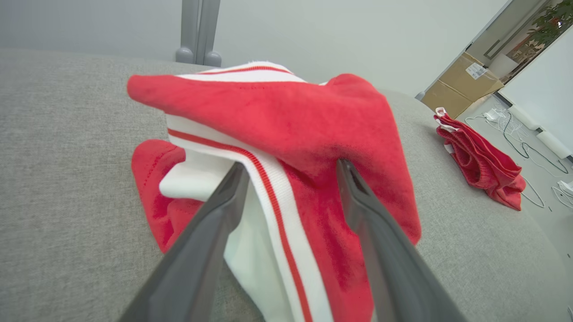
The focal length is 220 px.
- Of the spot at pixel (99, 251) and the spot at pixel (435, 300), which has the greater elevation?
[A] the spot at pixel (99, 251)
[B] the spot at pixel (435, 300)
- B
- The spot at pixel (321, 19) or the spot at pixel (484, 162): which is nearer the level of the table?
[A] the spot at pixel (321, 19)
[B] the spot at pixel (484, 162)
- A
